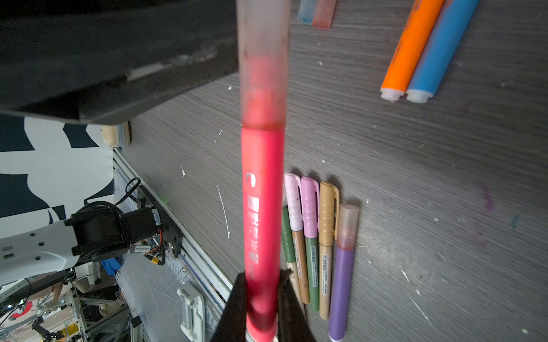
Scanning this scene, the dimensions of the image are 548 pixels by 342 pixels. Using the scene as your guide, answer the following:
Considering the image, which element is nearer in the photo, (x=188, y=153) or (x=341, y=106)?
(x=341, y=106)

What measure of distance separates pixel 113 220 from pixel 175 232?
109 millimetres

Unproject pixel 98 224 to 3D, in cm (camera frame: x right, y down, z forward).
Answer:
(-28.8, 8.4, 33.5)

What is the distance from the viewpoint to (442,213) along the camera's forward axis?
5.36 inches

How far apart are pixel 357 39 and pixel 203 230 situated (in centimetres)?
32.5

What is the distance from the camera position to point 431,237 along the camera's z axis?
0.142 metres

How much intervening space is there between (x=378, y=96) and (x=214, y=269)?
330 millimetres

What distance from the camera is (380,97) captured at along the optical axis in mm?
149

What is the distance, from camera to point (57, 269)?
11.53 inches

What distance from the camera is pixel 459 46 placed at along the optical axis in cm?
12.0

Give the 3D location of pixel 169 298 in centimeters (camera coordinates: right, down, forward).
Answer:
(-22.9, 28.9, 47.0)

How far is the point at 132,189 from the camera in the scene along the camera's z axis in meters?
0.447

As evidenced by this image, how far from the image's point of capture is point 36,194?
50.9cm

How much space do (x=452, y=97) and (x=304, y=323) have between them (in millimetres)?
156

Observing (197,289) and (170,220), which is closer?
(197,289)

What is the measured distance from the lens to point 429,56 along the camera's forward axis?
11.9 centimetres

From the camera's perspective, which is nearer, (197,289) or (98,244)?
(98,244)
